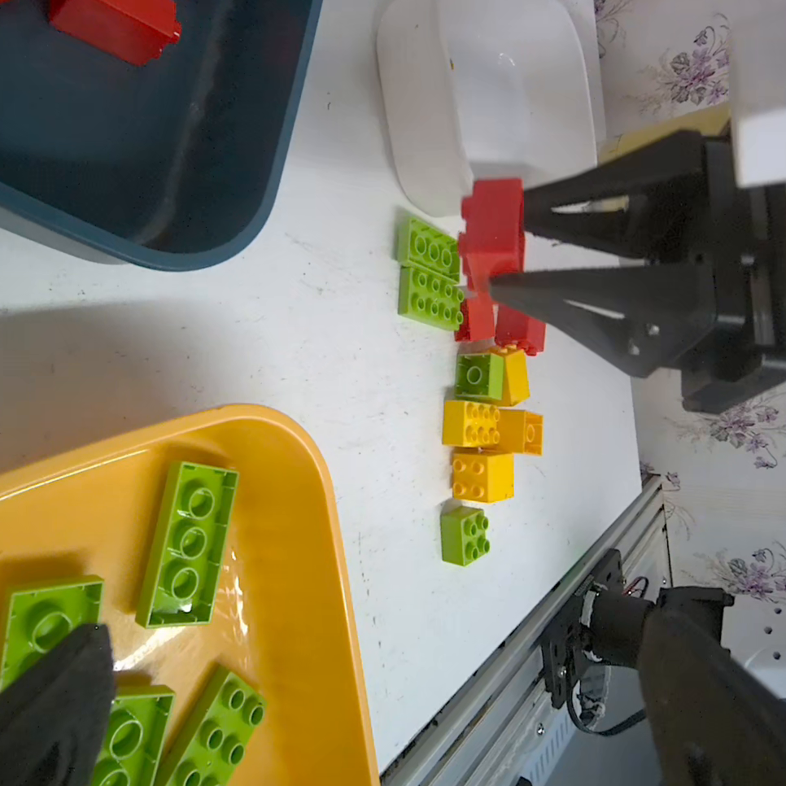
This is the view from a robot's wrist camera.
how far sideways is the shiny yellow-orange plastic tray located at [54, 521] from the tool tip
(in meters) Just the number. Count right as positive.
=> -0.127
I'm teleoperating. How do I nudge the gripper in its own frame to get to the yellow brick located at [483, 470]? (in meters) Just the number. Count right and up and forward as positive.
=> 0.078, -0.179, 0.262
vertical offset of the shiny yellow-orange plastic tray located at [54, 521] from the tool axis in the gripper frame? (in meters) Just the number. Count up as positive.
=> -0.070
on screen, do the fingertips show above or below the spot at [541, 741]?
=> above
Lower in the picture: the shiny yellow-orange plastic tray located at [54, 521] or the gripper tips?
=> the gripper tips
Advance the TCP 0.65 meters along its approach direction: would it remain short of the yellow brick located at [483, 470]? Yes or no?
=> no
